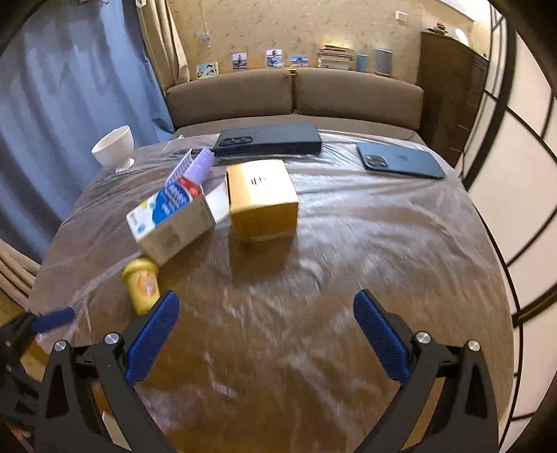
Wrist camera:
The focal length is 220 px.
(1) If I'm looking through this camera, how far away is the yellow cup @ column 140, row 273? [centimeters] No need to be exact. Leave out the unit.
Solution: 16
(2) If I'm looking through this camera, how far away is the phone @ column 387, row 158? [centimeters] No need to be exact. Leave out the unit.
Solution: 26
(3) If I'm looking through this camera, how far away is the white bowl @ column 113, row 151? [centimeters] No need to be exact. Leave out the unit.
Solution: 28
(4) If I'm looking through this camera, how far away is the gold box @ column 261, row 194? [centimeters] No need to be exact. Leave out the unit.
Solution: 18
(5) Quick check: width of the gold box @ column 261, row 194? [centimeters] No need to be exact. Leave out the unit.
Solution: 6
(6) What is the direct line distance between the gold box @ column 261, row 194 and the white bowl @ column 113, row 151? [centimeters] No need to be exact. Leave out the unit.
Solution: 31
